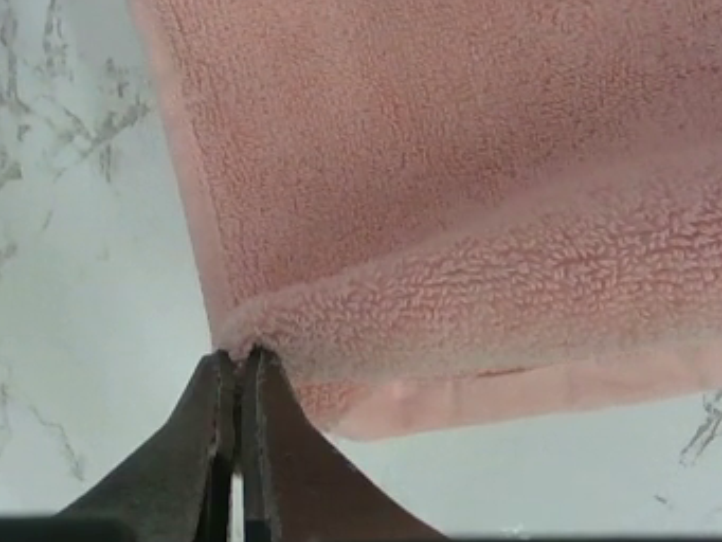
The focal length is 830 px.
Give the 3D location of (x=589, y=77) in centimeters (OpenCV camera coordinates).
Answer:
(4.7, -4.0, 18.0)

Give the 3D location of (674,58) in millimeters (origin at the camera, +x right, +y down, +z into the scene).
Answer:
(63, -44, 179)

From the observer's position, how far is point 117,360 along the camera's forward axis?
0.797ft

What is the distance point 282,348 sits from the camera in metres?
0.14

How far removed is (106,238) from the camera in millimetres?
229

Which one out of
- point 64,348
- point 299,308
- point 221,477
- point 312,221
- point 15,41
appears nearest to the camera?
point 221,477

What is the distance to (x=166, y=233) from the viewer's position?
226 mm

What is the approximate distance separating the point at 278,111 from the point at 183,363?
0.09 m

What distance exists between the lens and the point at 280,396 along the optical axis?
119 millimetres

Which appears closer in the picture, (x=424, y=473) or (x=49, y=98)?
(x=49, y=98)

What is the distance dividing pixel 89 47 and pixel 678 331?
0.15 m

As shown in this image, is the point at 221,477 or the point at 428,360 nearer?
the point at 221,477

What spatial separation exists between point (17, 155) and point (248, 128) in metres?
0.08

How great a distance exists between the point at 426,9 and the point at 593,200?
0.06 meters

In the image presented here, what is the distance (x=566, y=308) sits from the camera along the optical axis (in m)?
0.14

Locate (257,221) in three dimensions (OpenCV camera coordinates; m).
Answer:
(-0.022, -0.011, 0.176)

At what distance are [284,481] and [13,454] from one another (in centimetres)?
20.6

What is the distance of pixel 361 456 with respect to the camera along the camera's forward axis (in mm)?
246

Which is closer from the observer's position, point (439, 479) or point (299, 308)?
point (299, 308)

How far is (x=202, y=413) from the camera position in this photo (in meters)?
0.11

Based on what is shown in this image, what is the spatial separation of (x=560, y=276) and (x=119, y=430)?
0.16 meters

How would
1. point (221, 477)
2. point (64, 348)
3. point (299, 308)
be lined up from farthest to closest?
1. point (64, 348)
2. point (299, 308)
3. point (221, 477)

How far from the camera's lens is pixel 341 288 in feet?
0.47
